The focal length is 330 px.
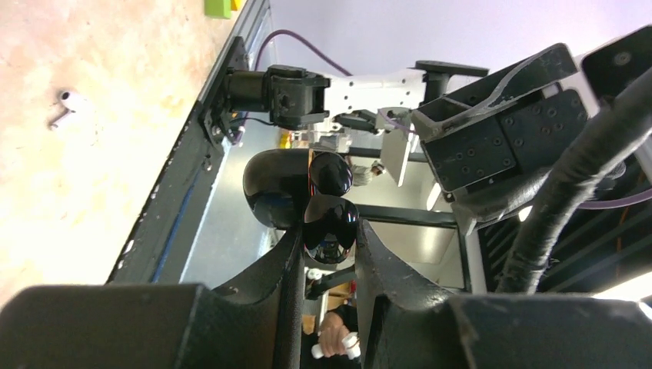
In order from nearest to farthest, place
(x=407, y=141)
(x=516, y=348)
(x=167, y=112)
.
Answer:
(x=516, y=348) → (x=167, y=112) → (x=407, y=141)

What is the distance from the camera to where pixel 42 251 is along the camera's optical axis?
224mm

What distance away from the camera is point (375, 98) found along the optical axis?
52.5 centimetres

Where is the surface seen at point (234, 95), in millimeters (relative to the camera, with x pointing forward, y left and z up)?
(494, 145, 132)

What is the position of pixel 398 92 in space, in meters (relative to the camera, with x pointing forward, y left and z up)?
(0.536, -0.109, 0.149)

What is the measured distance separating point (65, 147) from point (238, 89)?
0.28 metres

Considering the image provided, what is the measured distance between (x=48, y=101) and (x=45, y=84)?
10 mm

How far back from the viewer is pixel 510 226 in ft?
12.58

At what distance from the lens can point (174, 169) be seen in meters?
0.39

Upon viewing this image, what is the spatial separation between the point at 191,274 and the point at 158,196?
14.2 cm

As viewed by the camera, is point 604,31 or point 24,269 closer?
point 24,269

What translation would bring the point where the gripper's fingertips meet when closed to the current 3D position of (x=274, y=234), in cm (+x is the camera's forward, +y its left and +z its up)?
(82.9, 16.9, -12.6)

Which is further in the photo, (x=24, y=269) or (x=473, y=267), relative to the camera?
(x=473, y=267)

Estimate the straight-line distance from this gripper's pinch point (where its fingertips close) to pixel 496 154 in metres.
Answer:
0.12

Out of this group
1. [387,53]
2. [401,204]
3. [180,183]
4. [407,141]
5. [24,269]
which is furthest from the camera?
[401,204]

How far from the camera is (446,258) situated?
15.090 ft

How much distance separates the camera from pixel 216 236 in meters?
0.53

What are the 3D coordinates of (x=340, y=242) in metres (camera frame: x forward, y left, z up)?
(0.130, -0.003, -0.023)

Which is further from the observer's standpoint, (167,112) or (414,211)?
(414,211)

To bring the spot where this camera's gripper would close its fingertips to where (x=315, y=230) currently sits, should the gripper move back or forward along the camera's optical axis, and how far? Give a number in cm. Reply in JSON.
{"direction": "back", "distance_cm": 2.1}

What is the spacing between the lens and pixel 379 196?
16.125 ft

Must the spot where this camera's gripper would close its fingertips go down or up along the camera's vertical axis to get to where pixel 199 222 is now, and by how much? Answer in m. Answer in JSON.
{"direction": "down", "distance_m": 0.033}

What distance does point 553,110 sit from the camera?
0.20m

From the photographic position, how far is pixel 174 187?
1.283 feet

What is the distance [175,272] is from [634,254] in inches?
115.65

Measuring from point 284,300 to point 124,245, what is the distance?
305mm
